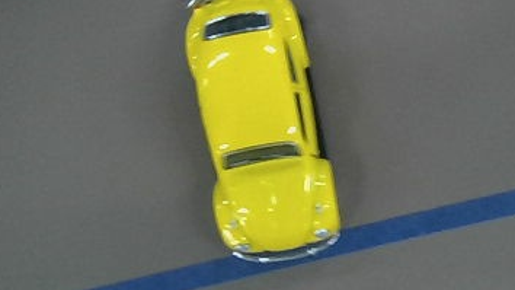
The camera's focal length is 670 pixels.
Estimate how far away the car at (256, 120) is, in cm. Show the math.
True span ≈ 4.3 cm
Edges: (205, 129), (314, 110)
Apparent span = √((314 − 205)² + (129 − 110)²) = 111 px
Depth = focal length × true span / apparent span = 670 × 4.3 / 111 = 26.0 cm
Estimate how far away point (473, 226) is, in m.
0.266
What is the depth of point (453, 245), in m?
0.266
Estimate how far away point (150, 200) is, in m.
0.271
